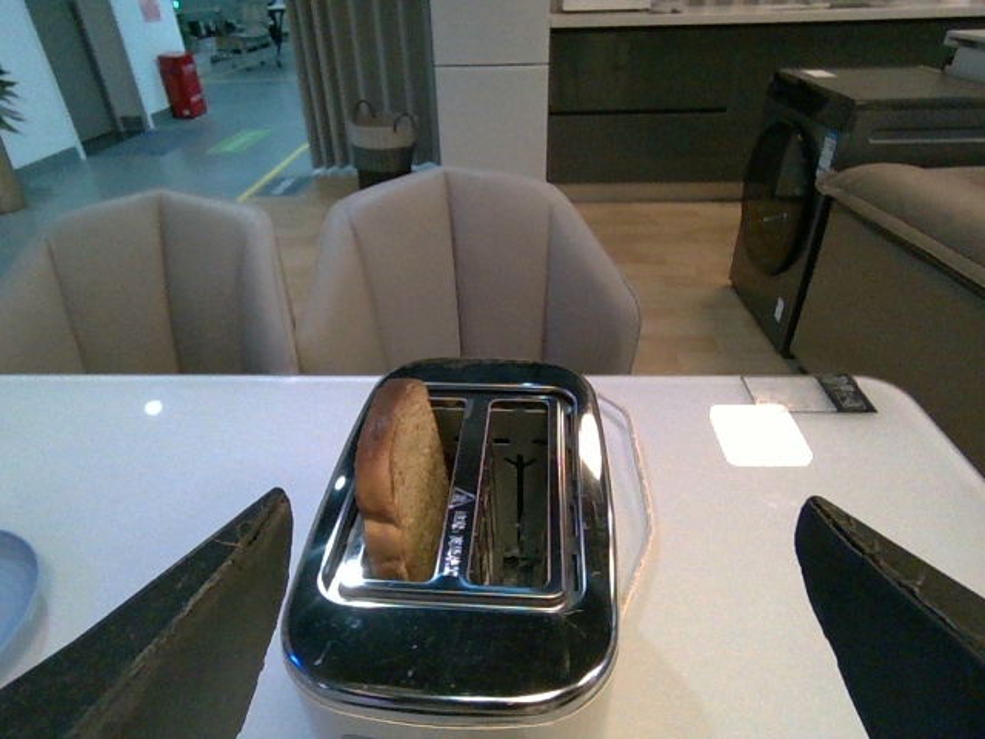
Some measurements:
**lateral offset of the bread at pixel 404,478 from the gripper fingers? [centimeters] Return JSON. Positive means right.**
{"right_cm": -5.3}

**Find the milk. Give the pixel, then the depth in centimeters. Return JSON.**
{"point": null, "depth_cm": null}

**By how much, and which way, is the toaster at pixel 462,655 off to the side of the gripper? [centimeters] Return JSON. Count right as positive.**
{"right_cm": -2.1}

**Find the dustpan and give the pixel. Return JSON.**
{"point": null}

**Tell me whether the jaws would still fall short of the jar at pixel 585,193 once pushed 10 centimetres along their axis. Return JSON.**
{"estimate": null}

